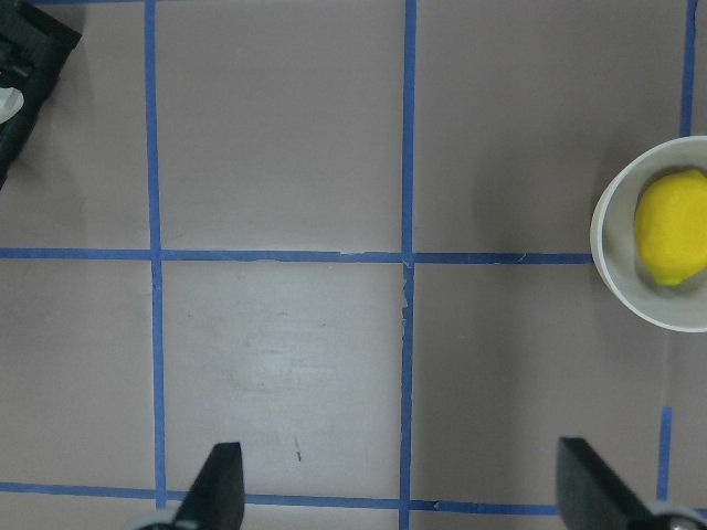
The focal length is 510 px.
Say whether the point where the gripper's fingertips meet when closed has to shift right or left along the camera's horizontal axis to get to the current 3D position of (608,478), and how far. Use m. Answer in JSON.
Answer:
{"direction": "right", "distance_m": 0.047}

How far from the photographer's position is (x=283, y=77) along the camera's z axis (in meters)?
0.47

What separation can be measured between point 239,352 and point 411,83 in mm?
298

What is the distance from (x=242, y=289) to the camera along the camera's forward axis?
19.14 inches

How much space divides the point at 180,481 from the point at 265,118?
1.187 ft

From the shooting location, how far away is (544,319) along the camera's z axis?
47.2 cm

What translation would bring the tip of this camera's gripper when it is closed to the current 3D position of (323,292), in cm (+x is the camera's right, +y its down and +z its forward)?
(-4.4, -3.4, 32.1)

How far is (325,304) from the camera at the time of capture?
19.00 inches

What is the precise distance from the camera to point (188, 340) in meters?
0.49

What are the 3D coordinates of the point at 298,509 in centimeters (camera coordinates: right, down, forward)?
(-5.6, 23.7, 50.0)

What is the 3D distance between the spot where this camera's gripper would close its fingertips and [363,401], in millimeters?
335

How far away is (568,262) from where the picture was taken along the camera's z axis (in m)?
0.47

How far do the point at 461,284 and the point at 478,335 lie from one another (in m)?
0.05

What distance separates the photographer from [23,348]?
0.50 meters

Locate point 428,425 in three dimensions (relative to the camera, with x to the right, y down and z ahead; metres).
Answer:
(0.068, 0.150, 0.485)

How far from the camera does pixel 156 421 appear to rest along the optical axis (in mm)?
501

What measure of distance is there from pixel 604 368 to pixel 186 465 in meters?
0.41

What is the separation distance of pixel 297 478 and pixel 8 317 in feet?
1.07

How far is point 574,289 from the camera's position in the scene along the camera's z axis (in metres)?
0.47

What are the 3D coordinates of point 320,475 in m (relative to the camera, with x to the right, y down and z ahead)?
(-0.034, 0.202, 0.496)

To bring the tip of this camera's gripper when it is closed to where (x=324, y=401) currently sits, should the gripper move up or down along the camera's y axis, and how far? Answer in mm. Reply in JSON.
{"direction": "down", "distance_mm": 71}

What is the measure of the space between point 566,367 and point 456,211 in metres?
0.18

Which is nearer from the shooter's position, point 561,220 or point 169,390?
point 561,220
